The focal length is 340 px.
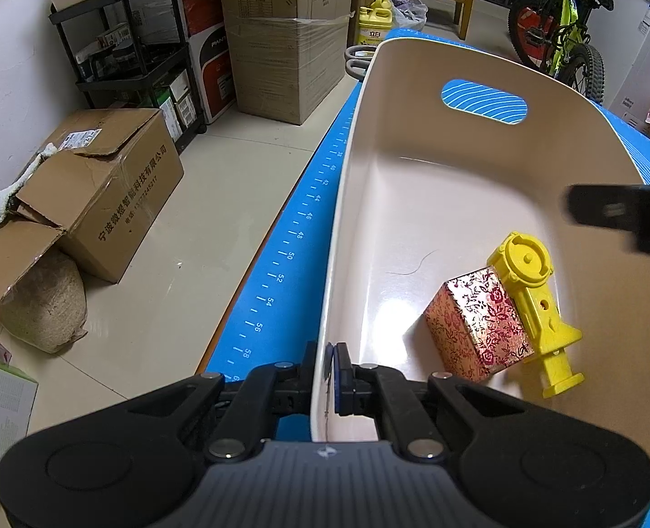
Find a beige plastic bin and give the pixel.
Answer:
[350, 190]

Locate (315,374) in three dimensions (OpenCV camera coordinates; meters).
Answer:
(-0.003, 0.035, 0.103)

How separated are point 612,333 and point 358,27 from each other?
4.428ft

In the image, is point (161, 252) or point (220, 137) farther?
point (220, 137)

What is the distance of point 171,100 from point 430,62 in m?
0.848

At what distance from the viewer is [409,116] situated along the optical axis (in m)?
0.273

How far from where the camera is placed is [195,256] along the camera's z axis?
0.782 metres

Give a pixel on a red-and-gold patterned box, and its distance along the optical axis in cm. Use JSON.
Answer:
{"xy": [476, 330], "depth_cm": 16.7}

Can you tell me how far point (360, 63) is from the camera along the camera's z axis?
393 millimetres

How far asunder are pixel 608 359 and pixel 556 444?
0.649ft

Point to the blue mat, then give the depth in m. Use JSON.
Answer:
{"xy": [281, 268], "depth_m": 0.242}

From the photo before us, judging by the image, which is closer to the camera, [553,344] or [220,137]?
[553,344]

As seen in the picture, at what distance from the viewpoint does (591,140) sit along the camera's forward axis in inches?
8.08

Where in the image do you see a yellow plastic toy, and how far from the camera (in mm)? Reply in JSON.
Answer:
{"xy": [538, 308], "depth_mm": 191}

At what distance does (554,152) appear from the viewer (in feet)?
0.817

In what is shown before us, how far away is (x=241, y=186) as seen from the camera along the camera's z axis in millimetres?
895

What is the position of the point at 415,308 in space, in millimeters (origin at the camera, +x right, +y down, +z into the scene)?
(63, 31, 229)

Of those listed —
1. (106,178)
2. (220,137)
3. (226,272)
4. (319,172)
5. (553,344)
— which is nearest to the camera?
(553,344)

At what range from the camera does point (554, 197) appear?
0.871ft

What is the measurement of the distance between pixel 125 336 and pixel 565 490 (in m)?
0.821

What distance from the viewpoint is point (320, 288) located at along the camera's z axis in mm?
236
